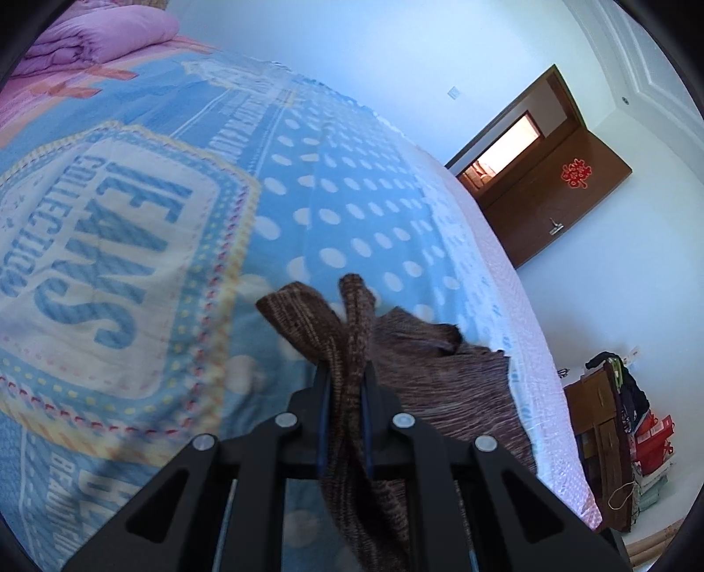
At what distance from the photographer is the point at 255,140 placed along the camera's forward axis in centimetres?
32.4

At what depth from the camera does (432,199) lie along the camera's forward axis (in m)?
0.631

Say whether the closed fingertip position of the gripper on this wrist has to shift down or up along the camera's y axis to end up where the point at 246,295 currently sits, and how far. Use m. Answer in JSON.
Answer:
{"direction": "up", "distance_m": 0.038}

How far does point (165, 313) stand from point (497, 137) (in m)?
4.752

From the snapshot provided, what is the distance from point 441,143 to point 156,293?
2376 mm

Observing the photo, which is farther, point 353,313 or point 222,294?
point 222,294

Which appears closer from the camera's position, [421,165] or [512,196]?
[421,165]

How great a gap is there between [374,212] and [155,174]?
0.314 meters

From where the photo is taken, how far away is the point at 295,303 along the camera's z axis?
5.20 inches

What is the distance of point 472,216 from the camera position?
0.855m

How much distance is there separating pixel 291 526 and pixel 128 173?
1.069 ft

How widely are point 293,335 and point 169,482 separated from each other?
9.0cm

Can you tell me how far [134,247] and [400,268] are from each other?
31.5 centimetres

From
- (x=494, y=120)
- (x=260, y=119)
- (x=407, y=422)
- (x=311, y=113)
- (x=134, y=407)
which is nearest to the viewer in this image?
(x=407, y=422)

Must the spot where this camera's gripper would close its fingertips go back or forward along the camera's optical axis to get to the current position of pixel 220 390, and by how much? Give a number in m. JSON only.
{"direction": "forward", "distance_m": 0.025}

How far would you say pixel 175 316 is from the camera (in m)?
0.160

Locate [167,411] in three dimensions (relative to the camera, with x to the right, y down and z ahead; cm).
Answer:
(-10.6, 6.7, 12.6)

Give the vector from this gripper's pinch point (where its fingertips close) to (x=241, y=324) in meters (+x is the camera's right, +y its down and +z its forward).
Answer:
(-0.076, -0.016, 0.060)

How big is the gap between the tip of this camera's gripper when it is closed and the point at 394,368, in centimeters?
12.2

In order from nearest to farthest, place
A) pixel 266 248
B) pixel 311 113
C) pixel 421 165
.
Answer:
pixel 266 248
pixel 311 113
pixel 421 165

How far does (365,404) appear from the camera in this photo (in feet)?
0.300

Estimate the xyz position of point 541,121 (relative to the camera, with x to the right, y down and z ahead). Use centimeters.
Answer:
(323.8, -290.9, 275.5)

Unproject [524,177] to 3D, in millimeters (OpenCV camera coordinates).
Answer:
(1852, -1254, 2090)

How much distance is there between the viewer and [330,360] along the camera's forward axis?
121mm

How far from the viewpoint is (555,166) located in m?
1.770

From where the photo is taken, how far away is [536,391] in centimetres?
46.2
